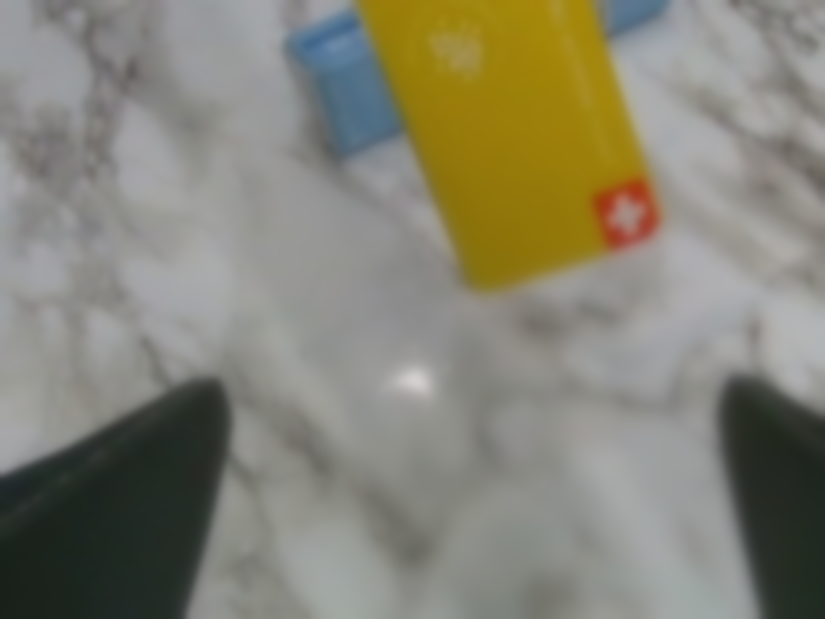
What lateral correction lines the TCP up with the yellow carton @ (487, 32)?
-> 4 mm to the right.
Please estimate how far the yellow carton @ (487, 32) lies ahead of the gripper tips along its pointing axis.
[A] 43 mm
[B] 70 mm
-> A
